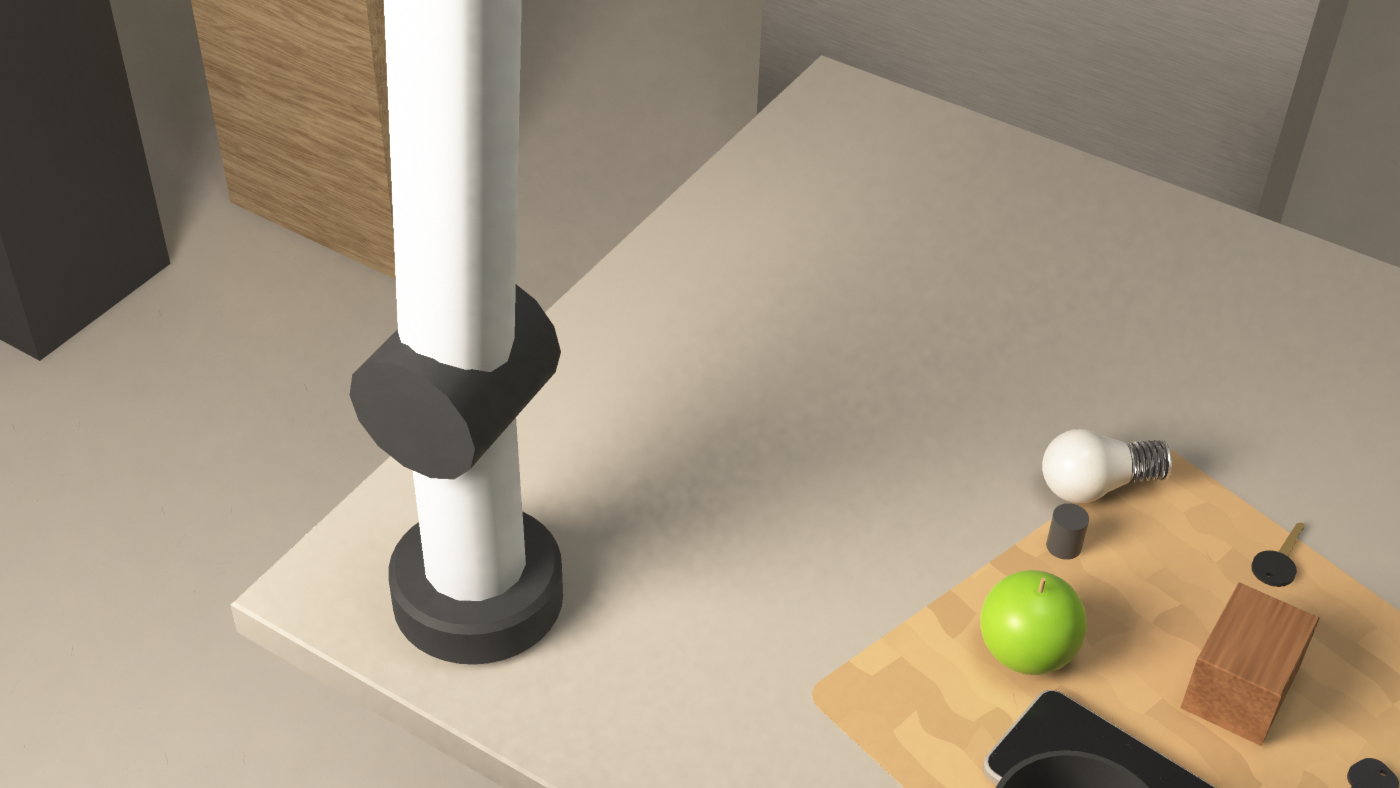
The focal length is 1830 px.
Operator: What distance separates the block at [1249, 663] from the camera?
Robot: 1002 mm
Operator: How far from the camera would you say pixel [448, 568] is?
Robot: 1020 mm
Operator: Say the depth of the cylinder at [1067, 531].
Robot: 1098 mm
